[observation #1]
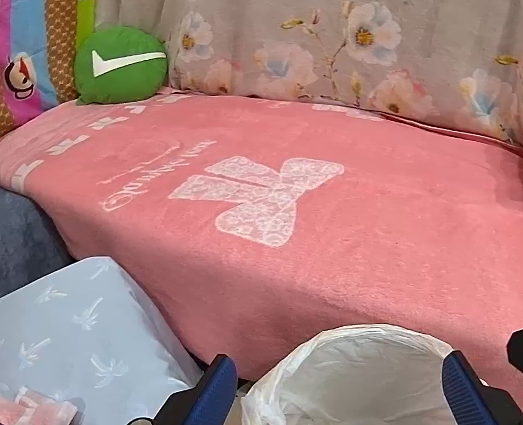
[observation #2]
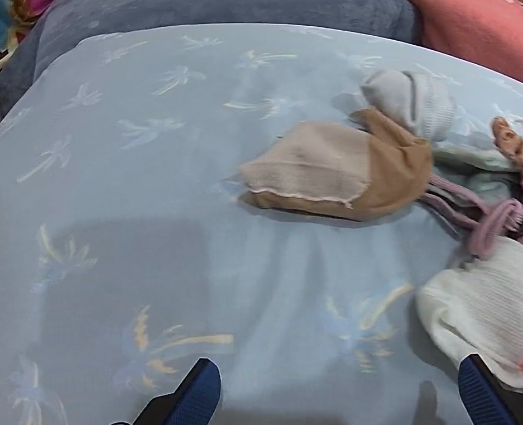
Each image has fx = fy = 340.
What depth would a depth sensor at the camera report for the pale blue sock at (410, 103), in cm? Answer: 20.2 cm
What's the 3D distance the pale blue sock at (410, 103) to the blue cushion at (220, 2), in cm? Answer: 39.7 cm
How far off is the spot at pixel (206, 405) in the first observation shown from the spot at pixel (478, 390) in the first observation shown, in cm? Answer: 8.4 cm
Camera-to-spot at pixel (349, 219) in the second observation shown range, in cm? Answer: 17.9 cm
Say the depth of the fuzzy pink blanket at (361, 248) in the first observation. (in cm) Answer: 42.1 cm
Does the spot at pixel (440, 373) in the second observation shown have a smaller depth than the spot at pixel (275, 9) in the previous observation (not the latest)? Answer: Yes
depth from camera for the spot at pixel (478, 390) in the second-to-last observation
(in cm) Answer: 7.5 cm
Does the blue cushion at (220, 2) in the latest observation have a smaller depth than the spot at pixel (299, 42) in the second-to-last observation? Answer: Yes
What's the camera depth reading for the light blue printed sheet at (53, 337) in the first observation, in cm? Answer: 35.0 cm
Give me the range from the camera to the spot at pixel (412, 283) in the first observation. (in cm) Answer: 36.4 cm
